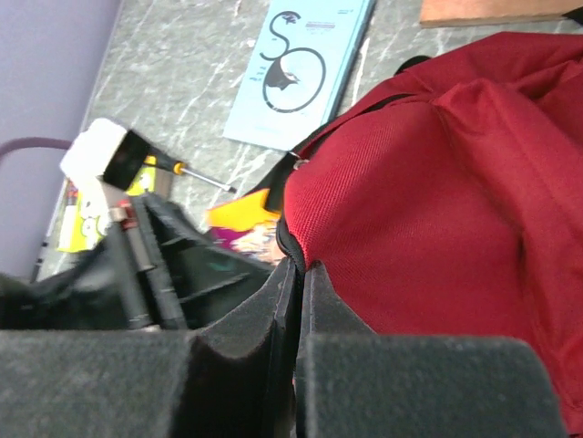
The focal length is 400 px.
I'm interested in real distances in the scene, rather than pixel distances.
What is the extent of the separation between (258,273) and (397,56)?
33.1cm

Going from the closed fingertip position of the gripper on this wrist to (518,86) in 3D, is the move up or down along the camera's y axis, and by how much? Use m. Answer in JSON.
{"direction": "up", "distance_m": 0.124}

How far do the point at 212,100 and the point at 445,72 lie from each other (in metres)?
0.365

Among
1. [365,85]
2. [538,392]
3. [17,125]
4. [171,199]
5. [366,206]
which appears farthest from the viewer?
[17,125]

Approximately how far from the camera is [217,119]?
1.872ft

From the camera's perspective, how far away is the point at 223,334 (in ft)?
0.258

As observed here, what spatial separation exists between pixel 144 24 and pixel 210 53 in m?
0.189

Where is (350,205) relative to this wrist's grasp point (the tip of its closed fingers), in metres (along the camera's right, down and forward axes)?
(0.020, -0.023, 0.014)

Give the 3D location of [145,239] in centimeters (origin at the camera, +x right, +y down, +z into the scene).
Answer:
(-9.1, 1.3, 25.3)

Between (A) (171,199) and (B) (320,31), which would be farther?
(A) (171,199)

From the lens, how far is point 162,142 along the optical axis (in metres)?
0.614

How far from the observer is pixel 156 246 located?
25.3 centimetres

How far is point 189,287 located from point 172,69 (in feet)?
1.603

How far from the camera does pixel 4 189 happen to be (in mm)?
690

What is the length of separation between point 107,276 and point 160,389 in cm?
24.9

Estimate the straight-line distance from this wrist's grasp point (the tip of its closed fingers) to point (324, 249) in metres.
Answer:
0.011

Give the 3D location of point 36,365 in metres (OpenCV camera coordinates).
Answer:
(-0.021, 0.012, 0.033)

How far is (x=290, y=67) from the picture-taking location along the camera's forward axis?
0.510 m

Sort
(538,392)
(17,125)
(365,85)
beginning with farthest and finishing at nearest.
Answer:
(17,125), (365,85), (538,392)

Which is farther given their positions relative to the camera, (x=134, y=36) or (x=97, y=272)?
(x=134, y=36)

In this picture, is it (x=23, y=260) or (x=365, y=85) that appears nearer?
(x=365, y=85)

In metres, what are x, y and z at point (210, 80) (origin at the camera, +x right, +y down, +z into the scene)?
(-0.119, -0.205, 0.593)

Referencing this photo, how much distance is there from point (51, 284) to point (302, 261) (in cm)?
20.9

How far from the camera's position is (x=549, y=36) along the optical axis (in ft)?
1.042

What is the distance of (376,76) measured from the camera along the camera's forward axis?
0.462 m

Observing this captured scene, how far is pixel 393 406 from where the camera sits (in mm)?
29

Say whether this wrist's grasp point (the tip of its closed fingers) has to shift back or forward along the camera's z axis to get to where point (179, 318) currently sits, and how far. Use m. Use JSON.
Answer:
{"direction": "forward", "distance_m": 0.089}
